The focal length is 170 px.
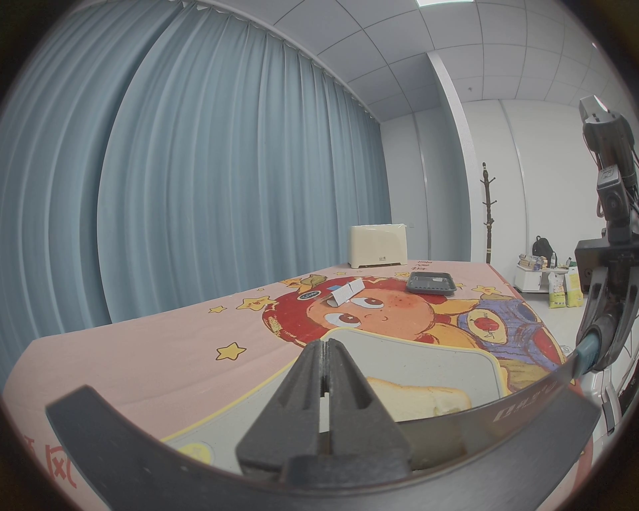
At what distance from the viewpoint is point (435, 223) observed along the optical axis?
2298mm

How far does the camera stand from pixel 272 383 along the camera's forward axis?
0.433 ft

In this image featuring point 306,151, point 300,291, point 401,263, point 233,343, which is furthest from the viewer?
point 306,151

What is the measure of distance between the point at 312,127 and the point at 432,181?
2.007 metres

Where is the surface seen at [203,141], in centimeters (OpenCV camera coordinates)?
(-60.1, -59.5, 70.1)

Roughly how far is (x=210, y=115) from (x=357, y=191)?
1557 mm

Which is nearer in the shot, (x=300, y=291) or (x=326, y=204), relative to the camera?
(x=300, y=291)

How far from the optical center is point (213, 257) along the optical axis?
0.813m

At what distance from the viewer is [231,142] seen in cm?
79.8

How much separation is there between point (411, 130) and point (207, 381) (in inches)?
134.67

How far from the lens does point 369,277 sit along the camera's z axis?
0.498 metres

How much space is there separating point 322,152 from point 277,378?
1.601 meters

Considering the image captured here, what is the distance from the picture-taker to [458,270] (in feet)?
1.523

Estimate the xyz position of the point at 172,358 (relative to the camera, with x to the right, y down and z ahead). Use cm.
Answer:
(-17.7, 12.6, 15.1)

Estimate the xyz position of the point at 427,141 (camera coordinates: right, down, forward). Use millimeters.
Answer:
(1691, -1764, 2112)

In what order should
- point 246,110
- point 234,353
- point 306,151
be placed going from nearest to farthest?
point 234,353
point 246,110
point 306,151

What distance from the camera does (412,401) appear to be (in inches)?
3.83

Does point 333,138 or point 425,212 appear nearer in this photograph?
point 333,138

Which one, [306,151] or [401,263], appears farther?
[306,151]

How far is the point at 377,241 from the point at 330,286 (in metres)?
0.295

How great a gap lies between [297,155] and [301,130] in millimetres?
245

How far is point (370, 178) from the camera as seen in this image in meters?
2.114

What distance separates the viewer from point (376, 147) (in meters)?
2.346
